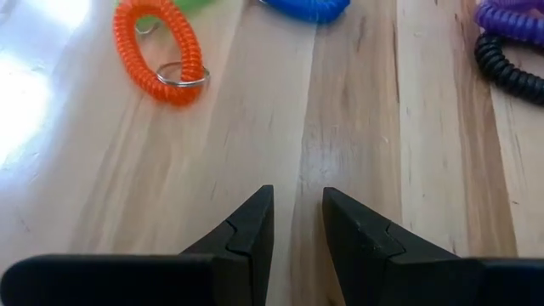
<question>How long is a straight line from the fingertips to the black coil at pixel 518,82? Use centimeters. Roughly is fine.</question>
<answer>12 cm.</answer>
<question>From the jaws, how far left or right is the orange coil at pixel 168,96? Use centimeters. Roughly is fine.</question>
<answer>Left: 6 cm.</answer>
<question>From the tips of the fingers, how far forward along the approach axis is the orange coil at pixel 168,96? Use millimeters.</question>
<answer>35 mm.</answer>
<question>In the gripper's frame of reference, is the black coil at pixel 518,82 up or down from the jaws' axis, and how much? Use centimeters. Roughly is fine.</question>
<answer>Up: 4 cm.</answer>
